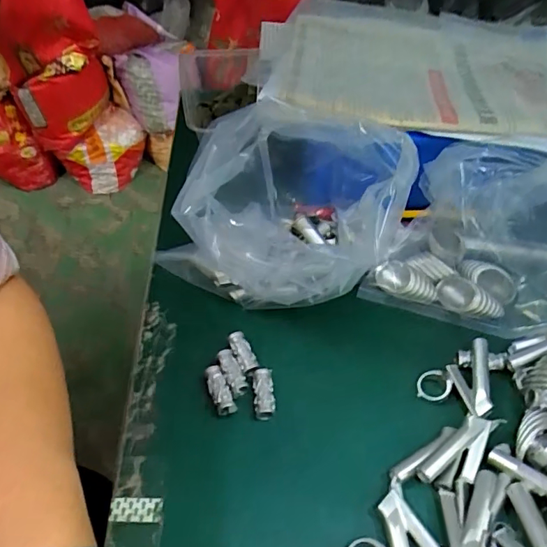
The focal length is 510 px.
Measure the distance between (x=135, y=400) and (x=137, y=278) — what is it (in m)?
1.110

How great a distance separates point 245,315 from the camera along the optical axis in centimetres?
37.9

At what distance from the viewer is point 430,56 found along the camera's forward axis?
458mm

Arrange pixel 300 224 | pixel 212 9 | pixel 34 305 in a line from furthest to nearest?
pixel 212 9 → pixel 300 224 → pixel 34 305

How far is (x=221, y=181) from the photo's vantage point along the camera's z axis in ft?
1.155

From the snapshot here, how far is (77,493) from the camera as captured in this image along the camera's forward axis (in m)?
0.221

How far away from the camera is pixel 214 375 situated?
332 mm

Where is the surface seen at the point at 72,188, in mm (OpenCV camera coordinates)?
(-726, -309, 1839)

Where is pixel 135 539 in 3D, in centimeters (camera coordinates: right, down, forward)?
(-7.4, 14.4, 27.5)

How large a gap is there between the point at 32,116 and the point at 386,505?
6.269ft

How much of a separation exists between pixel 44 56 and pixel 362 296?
6.107 ft

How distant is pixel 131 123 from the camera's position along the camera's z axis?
1.892 m

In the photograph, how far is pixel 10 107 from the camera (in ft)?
5.999

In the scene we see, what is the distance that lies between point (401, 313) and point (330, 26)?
0.318 metres

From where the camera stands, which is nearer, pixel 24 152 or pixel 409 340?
pixel 409 340

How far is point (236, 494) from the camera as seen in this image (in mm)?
294

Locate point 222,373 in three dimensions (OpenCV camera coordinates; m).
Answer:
(-0.034, 0.066, 0.335)

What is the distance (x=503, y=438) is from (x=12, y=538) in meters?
0.264

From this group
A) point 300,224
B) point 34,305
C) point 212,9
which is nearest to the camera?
point 34,305

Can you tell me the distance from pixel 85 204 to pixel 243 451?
1.670m

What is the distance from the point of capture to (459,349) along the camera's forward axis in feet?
1.160

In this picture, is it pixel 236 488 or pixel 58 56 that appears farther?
pixel 58 56

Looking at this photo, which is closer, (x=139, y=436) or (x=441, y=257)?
(x=139, y=436)
